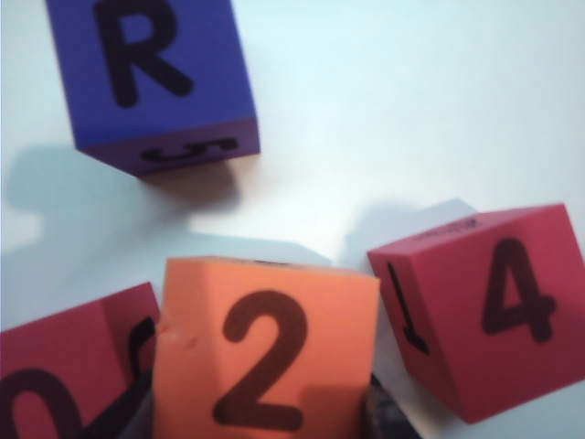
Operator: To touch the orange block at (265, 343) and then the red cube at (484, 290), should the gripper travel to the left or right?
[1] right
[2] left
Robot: [1] right
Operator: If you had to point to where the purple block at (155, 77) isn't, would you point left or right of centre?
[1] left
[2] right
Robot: [2] right
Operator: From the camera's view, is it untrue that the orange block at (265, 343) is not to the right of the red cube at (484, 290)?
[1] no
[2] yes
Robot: [1] no
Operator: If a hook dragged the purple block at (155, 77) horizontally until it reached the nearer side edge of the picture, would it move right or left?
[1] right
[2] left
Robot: [2] left
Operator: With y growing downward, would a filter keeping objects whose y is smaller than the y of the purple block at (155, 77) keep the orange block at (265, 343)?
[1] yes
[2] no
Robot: [2] no
